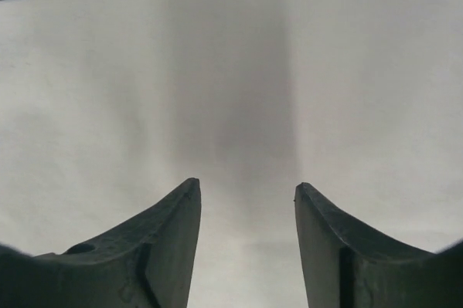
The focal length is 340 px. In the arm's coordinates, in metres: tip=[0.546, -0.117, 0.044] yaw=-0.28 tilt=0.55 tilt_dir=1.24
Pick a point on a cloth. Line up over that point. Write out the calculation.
Cloth: at (369, 79)
Where the gripper would land: (245, 169)
Error right in the picture: about 0.059 m
Error up in the picture: about 0.046 m
Picture right, in the arm's axes = (cos(yaw), sin(yaw)) = (cos(-0.28), sin(-0.28)) = (0.961, -0.276)
Picture up, in the arm's axes = (-sin(yaw), cos(yaw)) = (0.276, 0.961)
Move = error right * picture right + error up * picture up = 0.059 * (0.961, -0.276) + 0.046 * (0.276, 0.961) = (0.069, 0.028) m
Goal = tip + move = (0.546, -0.117) + (0.069, 0.028) = (0.615, -0.089) m
Length of the move = sqrt(0.069^2 + 0.028^2) = 0.074 m
Lined up already (within 0.02 m)? 0.074 >= 0.02, so no
